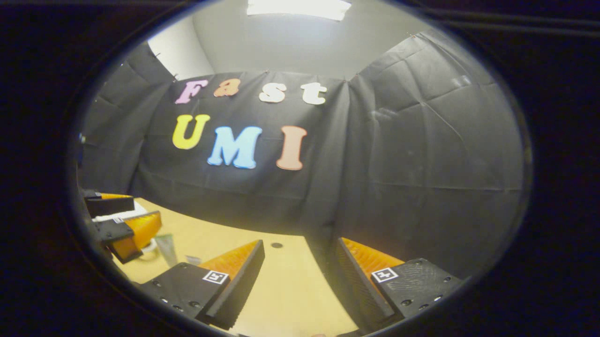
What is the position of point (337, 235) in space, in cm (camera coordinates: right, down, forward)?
(20.7, 39.7, 74.9)

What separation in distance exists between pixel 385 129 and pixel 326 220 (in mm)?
670

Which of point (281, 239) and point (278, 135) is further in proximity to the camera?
point (278, 135)

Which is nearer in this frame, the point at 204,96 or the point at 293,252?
the point at 293,252

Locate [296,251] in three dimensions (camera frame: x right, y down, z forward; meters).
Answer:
(-0.018, 0.381, 0.556)

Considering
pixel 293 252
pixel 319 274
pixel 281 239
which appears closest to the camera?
pixel 319 274

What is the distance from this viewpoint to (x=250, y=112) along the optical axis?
2.728 feet

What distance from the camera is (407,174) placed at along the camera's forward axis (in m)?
0.60

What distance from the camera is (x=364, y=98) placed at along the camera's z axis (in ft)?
2.54

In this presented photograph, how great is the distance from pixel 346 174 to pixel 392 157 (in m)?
0.28

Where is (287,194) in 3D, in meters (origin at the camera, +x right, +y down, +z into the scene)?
(-0.074, 0.139, 0.803)

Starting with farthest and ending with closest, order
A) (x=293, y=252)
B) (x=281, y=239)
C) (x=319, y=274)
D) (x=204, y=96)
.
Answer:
(x=204, y=96) > (x=281, y=239) > (x=293, y=252) > (x=319, y=274)

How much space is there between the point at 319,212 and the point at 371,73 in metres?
1.12

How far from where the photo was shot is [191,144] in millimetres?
752

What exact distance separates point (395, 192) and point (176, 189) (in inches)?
51.57

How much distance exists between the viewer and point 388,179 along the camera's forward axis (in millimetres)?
684

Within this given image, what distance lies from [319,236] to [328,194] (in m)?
0.28

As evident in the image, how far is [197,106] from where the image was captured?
0.76m

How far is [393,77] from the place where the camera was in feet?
2.04

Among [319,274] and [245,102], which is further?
[245,102]

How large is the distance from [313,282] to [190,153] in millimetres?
1008

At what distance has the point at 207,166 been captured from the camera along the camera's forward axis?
0.78 m

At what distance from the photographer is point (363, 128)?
0.78 meters
